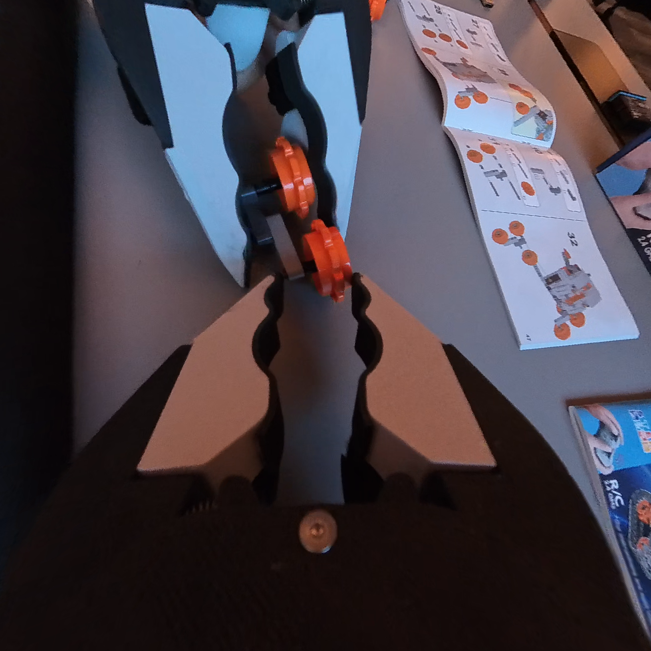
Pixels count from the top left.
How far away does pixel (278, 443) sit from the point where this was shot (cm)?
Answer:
13.9 centimetres
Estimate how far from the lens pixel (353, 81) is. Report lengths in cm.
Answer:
13.2 centimetres
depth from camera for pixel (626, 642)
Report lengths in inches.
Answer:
1.8 inches
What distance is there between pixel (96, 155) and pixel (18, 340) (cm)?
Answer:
10.0 centimetres
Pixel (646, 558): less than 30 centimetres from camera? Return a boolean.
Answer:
true
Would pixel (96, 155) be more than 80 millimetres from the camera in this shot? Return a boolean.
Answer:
true
